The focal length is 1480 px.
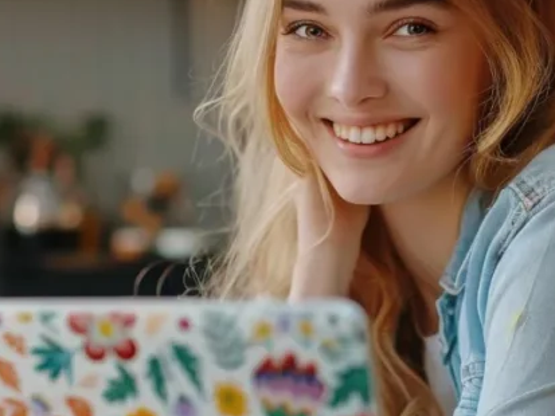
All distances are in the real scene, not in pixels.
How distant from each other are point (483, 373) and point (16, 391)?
642 millimetres

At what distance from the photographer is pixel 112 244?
417 centimetres

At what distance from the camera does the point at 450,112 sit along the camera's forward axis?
1.29m

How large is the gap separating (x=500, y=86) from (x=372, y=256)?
0.81 ft

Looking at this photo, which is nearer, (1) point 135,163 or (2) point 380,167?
(2) point 380,167

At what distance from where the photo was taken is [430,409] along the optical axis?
4.37 feet

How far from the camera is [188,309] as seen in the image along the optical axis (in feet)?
1.80

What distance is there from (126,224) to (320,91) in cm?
295

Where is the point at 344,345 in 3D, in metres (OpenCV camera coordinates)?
(0.02, 0.05, 0.52)

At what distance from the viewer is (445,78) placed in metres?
1.27

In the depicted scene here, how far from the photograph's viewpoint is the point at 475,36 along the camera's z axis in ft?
4.18

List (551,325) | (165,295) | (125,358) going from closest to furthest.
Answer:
(125,358), (551,325), (165,295)

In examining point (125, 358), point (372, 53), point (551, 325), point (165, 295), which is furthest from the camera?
point (165, 295)

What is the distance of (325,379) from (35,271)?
3.26 metres

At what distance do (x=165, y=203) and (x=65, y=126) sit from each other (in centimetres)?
39

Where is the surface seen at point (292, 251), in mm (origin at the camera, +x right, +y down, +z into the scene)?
(15, 45, 1533)

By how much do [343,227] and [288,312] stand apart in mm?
899

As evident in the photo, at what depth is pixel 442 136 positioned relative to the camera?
1.30 meters

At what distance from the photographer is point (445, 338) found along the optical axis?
50.2 inches

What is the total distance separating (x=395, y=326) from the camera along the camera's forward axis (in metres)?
1.41

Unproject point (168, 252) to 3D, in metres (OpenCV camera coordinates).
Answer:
(-0.28, 0.12, 3.90)

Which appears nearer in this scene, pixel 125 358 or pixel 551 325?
pixel 125 358

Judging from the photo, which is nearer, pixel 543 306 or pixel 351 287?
pixel 543 306
